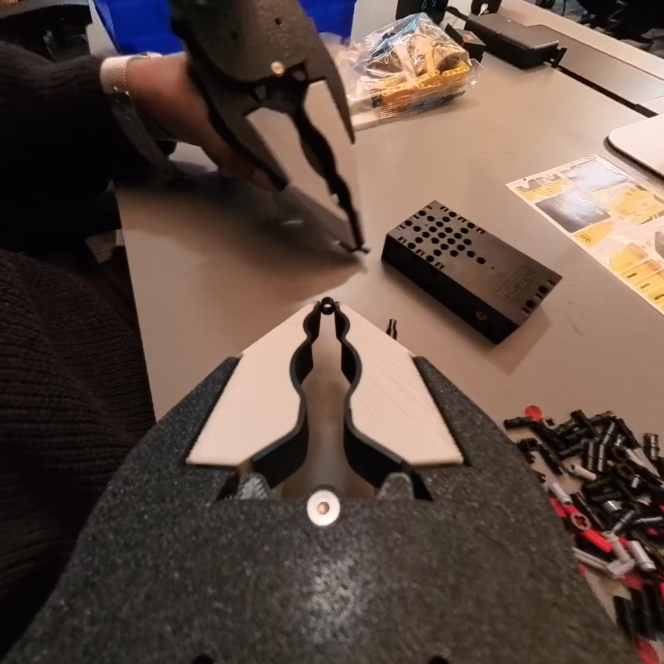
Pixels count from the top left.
camera depth of pixel (218, 392) (millimetres) = 82
camera range to pixel (106, 365) (millimetres) = 170
lens-to-pixel (517, 216) distance (millimetres) = 246
depth reading for pixel (553, 143) (millimetres) = 302
depth excess of pixel (65, 202) over pixel (631, 276) (millimetres) = 51
